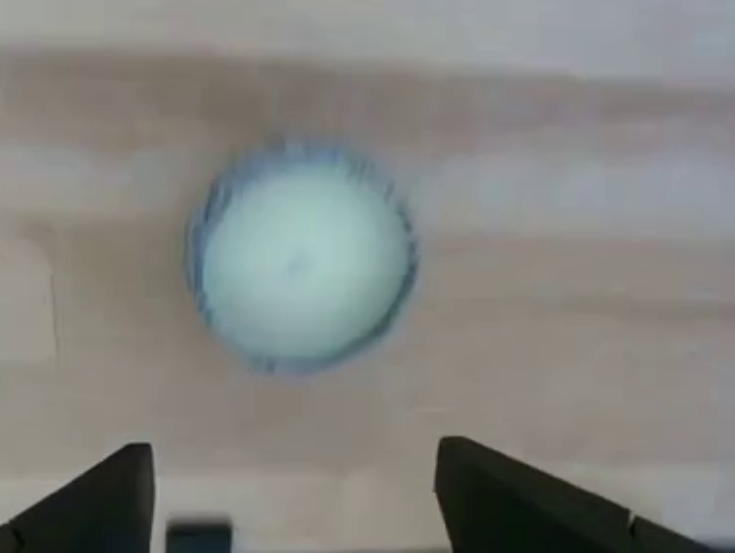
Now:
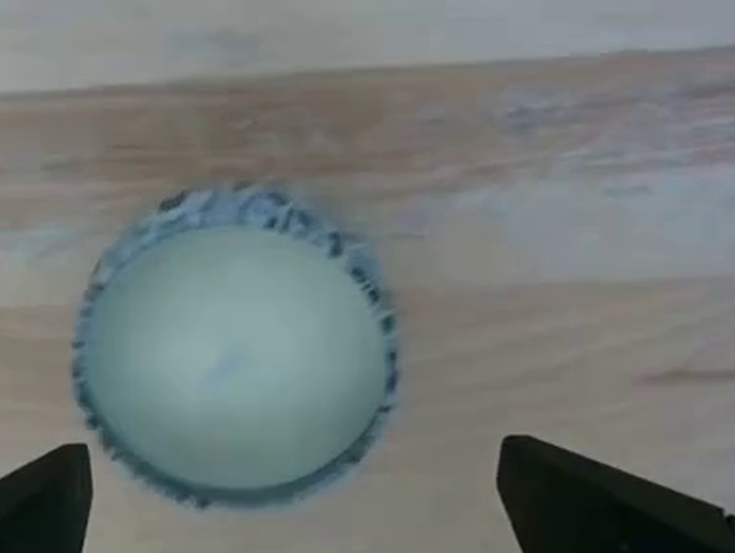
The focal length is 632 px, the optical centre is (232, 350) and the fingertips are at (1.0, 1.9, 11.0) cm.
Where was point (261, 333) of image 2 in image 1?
[325, 248]
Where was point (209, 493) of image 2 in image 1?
[273, 358]
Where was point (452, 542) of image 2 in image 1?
[410, 416]
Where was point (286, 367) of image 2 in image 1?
[338, 272]
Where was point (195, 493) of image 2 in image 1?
[264, 358]
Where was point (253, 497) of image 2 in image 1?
[303, 363]
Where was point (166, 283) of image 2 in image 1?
[268, 207]
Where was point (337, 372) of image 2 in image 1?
[372, 277]
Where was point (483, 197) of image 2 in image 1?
[477, 164]
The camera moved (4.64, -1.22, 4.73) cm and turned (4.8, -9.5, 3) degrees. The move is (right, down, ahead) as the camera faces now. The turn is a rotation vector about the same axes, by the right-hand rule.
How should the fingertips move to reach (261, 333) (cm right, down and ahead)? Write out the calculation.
Match in image 1: (325, 248)
Lens distortion: small
Without the rotation = (325, 248) rotated by (-4.8, 9.5, -3) degrees = (430, 291)
Parallax in x = 430 − 261 = 169 px
Pixels from centre = 430 − 232 = 198 px
Depth = (focal length × move right − pixels from centre × move ahead) ÷ parallax = (632 × 4.64 − 198 × 4.73) ÷ 169 = (2932.48 − 936.54) ÷ 169 = 1995.94 ÷ 169 = 11.8 cm
Right of the camera = (x − centre x) × depth ÷ focal length = (261 − 232) × 11.8 ÷ 632 = 0.5 cm
Down from the camera = (y − centre y) × depth ÷ focal length = (333 − 350) × 11.8 ÷ 632 = -0.3 cm
From the fingertips = (right, down, depth) − fingertips = (0.5, -0.3, 11.8) − (1.0, 1.9, 11.0) = (-0.5, -2.2, 0.8) cm
Between the fingers? no
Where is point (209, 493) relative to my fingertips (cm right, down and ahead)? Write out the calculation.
Match in image 1: (273, 358)
Lens distortion: small
Without the rotation = (273, 358) rotated by (-4.8, 9.5, -3) degrees = (383, 407)
Parallax in x = 383 − 209 = 174 px
Pixels from centre = 383 − 232 = 151 px
Depth = (focal length × move right − pixels from centre × move ahead) ÷ parallax = (632 × 4.64 − 151 × 4.73) ÷ 174 = (2932.48 − 714.23) ÷ 174 = 2218.25 ÷ 174 = 12.7 cm
Right of the camera = (x − centre x) × depth ÷ focal length = (209 − 232) × 12.7 ÷ 632 = -0.5 cm
Down from the camera = (y − centre y) × depth ÷ focal length = (493 − 350) × 12.7 ÷ 632 = 2.9 cm
From the fingertips = (right, down, depth) − fingertips = (-0.5, 2.9, 12.7) − (1.0, 1.9, 11.0) = (-1.5, 1.0, 1.7) cm
Between the fingers? maybe
